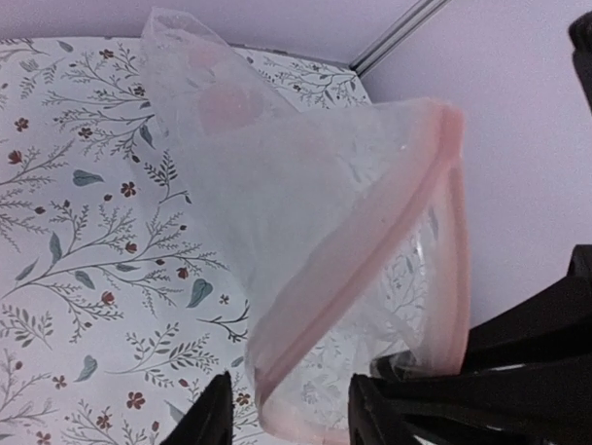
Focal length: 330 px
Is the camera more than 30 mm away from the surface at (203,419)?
yes
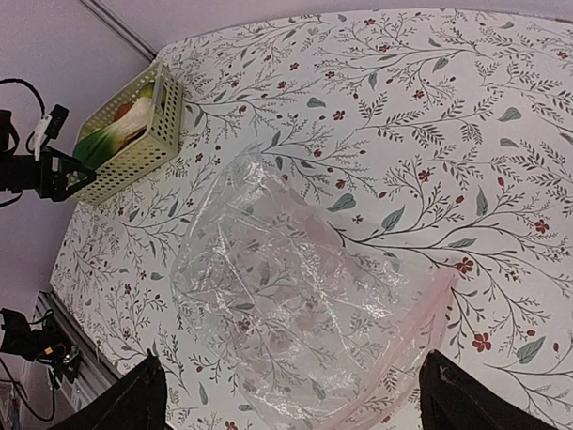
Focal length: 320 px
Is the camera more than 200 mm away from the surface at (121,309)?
yes
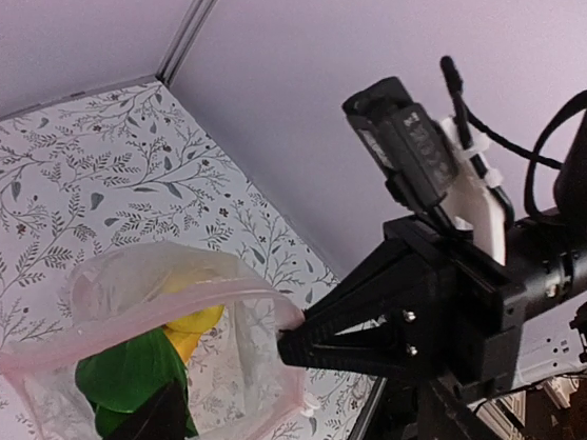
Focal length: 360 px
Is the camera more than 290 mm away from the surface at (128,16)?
yes
